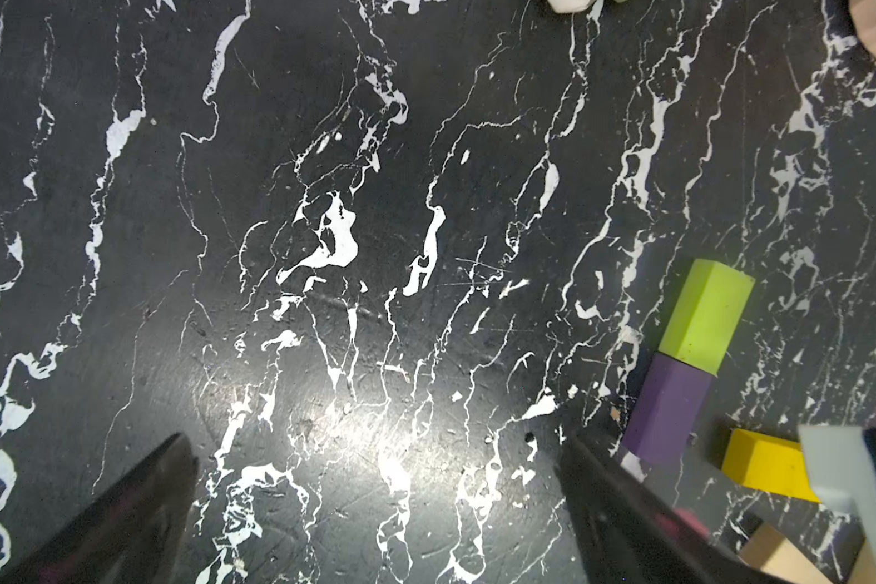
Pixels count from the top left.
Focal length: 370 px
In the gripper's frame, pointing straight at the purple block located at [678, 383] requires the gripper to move down.
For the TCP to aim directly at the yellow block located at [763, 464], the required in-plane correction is 24.1 cm right and 13.4 cm down.
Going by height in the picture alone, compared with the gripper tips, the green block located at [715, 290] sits higher.
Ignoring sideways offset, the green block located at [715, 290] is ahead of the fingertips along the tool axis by 12.6 cm.
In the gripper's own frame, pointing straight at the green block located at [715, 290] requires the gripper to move down.
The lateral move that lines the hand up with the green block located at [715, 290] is 20.0 cm right.
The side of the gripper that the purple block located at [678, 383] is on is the right.
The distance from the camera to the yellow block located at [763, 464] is 23.6 cm.
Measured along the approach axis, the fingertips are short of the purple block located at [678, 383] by 10.4 cm.
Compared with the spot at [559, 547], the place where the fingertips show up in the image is higher.
